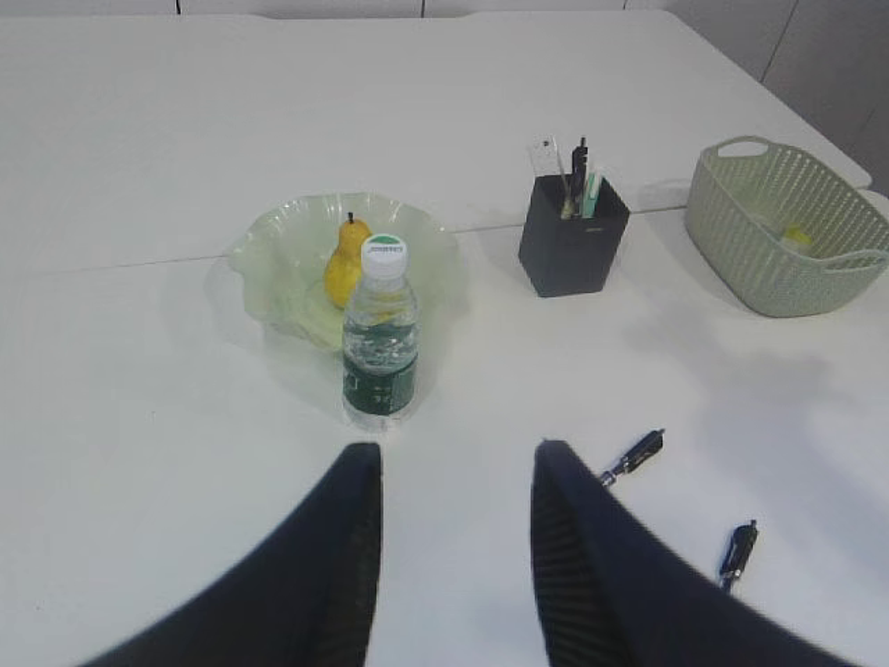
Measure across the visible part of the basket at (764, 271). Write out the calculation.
Real span ≈ 22.3 cm
Opposite edges: (704, 150), (852, 298)
Apparent span = √((852 − 704)² + (298 − 150)²) = 209 px
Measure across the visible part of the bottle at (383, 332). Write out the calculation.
Real span ≈ 5.5 cm
Opposite edges: (343, 332), (417, 332)
Apparent span = 417 − 343 = 74 px
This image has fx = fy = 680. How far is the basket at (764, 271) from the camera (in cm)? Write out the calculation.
Depth = focal length × real span / apparent span = 680 × 22.3 / 209 = 72.6 cm
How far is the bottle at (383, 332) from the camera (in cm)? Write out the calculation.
Depth = focal length × real span / apparent span = 680 × 5.5 / 74 = 50.5 cm
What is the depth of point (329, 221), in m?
0.710
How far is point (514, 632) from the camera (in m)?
0.468
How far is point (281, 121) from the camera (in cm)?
90.6
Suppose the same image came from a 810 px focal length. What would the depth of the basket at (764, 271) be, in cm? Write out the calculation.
Depth = focal length × real span / apparent span = 810 × 22.3 / 209 = 86.4 cm
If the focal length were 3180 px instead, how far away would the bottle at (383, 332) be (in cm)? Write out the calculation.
Depth = focal length × real span / apparent span = 3180 × 5.5 / 74 = 236.4 cm
